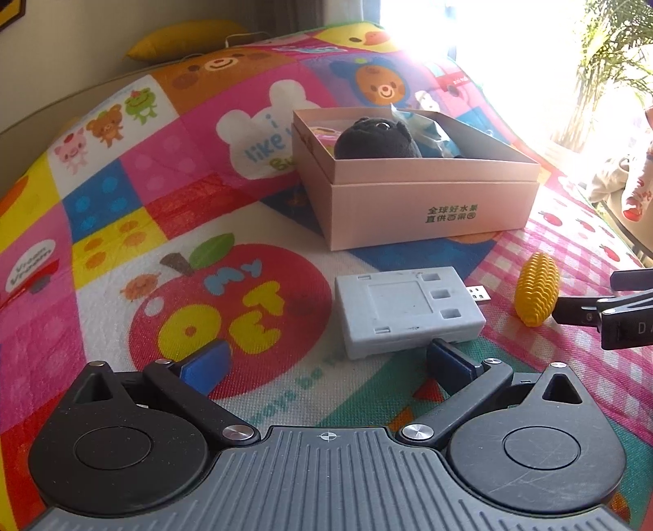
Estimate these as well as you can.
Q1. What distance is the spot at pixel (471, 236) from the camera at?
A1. Approx. 24.1 centimetres

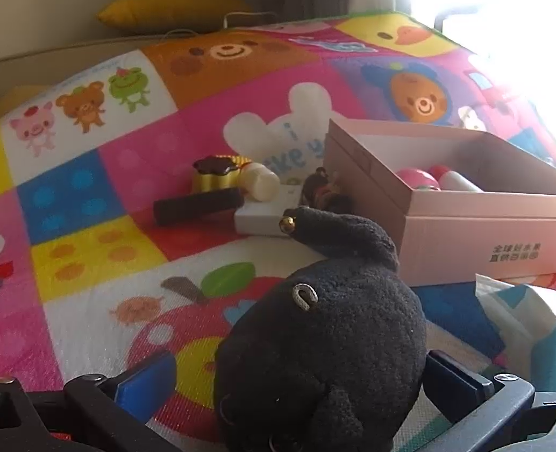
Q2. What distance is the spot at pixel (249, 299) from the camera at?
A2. Approx. 24.1 centimetres

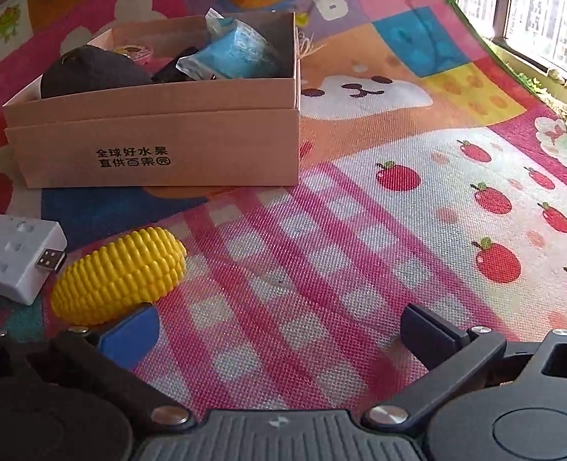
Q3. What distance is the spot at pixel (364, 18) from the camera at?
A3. Approx. 39.3 centimetres

